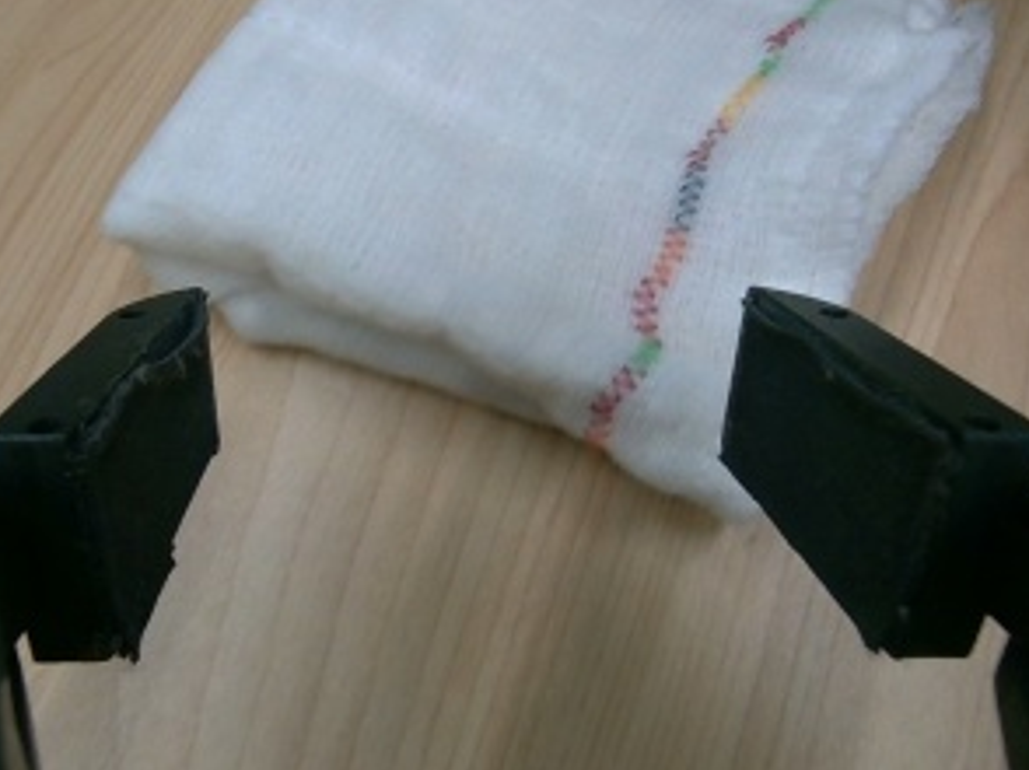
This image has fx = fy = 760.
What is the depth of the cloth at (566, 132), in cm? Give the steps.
True size ≈ 12.2 cm
Opposite edges: (248, 14), (868, 245)
Apparent size = √((868 − 248)² + (245 − 14)²) = 662 px
Depth = focal length × true size / apparent size = 760 × 12.2 / 662 = 14.0 cm
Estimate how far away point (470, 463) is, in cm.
14.4
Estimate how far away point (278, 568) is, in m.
0.141
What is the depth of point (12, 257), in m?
0.183
